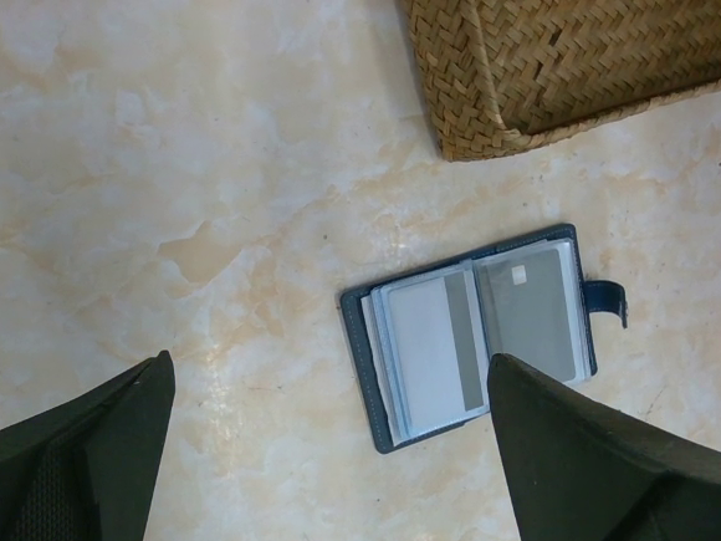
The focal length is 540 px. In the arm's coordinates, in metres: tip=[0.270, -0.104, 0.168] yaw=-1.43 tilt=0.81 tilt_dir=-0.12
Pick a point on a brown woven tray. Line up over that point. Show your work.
Brown woven tray: pixel (538, 67)
Spot straight below the gripper: (255, 308)
Offset right in the picture ≈ 0.169 m
Offset up in the picture ≈ 0.143 m
Picture right, in the arm's axes = (cos(yaw), sin(yaw)) = (cos(-1.43), sin(-1.43)) = (0.140, -0.990)
Picture up, in the arm's axes = (-sin(yaw), cos(yaw)) = (0.990, 0.140)
Move = offset right × picture right + offset up × picture up = 0.169 × (0.140, -0.990) + 0.143 × (0.990, 0.140) = (0.165, -0.147) m
Goal = tip + move = (0.270, -0.104) + (0.165, -0.147) = (0.435, -0.251) m
Distance to move = √(0.165² + (-0.147)²) = 0.221 m
Lined up already (within 0.02 m)? 0.221 ≥ 0.02, so no
